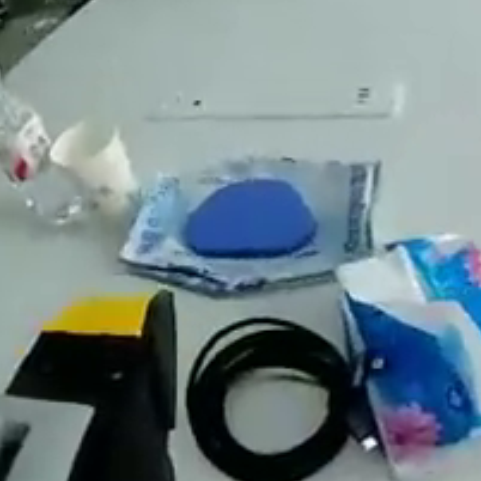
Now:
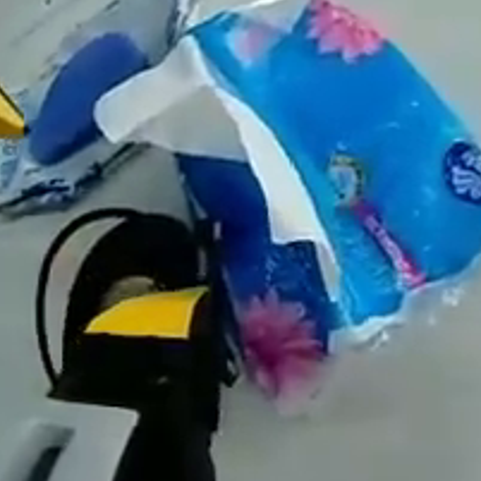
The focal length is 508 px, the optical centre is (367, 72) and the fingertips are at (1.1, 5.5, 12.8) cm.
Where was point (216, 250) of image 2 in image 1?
[370, 372]
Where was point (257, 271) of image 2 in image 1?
[401, 389]
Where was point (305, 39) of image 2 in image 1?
[461, 268]
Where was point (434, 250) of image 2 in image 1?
out of view
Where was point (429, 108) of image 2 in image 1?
out of view
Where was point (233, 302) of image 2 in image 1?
[374, 402]
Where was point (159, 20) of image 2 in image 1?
[333, 196]
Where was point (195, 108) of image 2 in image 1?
[418, 302]
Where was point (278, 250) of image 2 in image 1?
[428, 383]
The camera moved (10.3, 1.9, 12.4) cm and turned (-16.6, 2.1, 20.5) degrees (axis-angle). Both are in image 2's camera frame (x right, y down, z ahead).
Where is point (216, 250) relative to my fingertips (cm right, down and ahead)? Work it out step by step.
Same point in image 1: (370, 372)
Lens distortion: too large to triangulate
Depth: about 17.1 cm
Right of the camera: about -5.5 cm
Down from the camera: about 6.5 cm
From the fingertips = (right, down, depth) - fingertips = (-5.5, 6.5, 17.1) - (1.1, 5.5, 12.8) = (-6.6, 1.0, 4.3) cm
Between the fingers? no
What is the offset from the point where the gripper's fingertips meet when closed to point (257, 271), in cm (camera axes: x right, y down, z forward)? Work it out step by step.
Same point in image 1: (401, 389)
Lens distortion: too large to triangulate
Depth: about 16.0 cm
Right of the camera: about -3.8 cm
Down from the camera: about 6.8 cm
From the fingertips = (right, down, depth) - fingertips = (-3.8, 6.8, 16.0) - (1.1, 5.5, 12.8) = (-4.9, 1.3, 3.2) cm
Between the fingers? no
